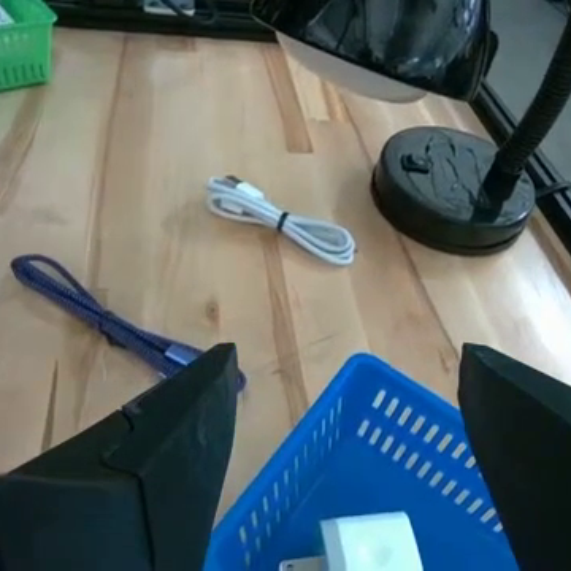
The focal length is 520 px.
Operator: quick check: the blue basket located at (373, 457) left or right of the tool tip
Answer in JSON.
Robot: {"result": "right"}
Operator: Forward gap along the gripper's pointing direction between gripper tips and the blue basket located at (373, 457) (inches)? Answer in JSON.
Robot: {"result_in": 4.6}
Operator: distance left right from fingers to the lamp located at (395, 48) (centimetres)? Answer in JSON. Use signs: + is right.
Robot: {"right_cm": 3.0}
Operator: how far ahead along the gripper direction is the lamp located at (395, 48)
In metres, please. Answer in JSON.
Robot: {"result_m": 0.172}
